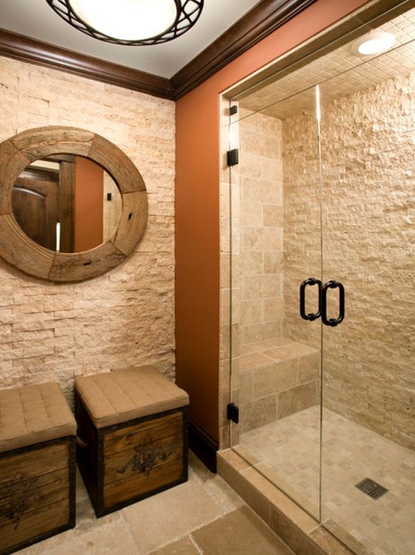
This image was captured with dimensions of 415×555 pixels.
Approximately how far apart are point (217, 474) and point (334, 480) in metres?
0.63

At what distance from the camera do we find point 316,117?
224cm

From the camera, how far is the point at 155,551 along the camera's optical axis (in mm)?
1413

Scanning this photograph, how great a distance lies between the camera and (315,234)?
2566mm

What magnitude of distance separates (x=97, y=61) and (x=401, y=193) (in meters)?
2.00

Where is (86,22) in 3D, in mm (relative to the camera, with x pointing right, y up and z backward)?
(-478, 1010, -1342)

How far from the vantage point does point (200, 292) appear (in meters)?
2.10

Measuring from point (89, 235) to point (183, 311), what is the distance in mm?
771

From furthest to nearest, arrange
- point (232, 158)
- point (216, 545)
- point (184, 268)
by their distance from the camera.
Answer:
point (184, 268)
point (232, 158)
point (216, 545)

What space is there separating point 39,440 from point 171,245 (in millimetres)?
1389

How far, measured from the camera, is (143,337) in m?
2.28

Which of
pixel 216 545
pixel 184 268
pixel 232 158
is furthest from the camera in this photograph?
pixel 184 268

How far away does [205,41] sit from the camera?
6.09 ft

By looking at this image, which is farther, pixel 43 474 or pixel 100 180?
pixel 100 180

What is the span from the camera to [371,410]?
7.48 feet

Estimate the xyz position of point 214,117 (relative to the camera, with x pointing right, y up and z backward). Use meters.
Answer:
(0.04, 0.92, -1.95)

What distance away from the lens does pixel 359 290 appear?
2.32 meters

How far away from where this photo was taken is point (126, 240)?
215 cm

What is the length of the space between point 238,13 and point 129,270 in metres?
1.51

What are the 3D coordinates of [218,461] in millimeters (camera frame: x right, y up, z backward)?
(61, -1039, -1921)

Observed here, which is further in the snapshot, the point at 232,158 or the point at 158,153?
the point at 158,153

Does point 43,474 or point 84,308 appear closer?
point 43,474

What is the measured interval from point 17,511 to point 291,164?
8.81ft
